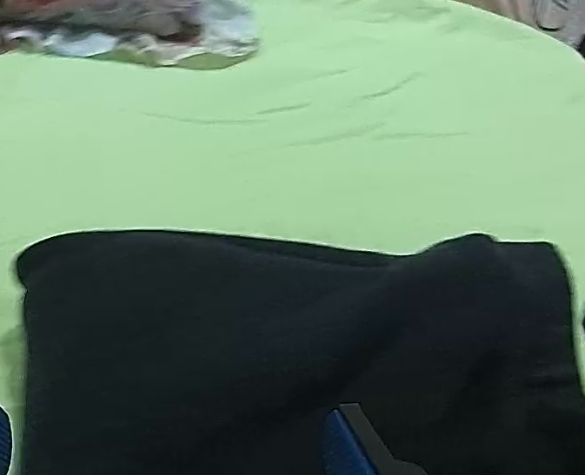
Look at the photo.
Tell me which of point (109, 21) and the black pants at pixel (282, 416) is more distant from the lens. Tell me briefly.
It would be point (109, 21).
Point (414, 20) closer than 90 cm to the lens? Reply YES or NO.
YES.
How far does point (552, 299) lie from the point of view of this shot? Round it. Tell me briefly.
Depth: 20 cm.
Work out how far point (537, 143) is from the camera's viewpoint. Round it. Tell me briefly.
52 cm or so.
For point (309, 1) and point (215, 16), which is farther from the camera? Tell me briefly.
I think point (309, 1).
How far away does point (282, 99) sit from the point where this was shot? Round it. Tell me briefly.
I'd estimate 44 cm.
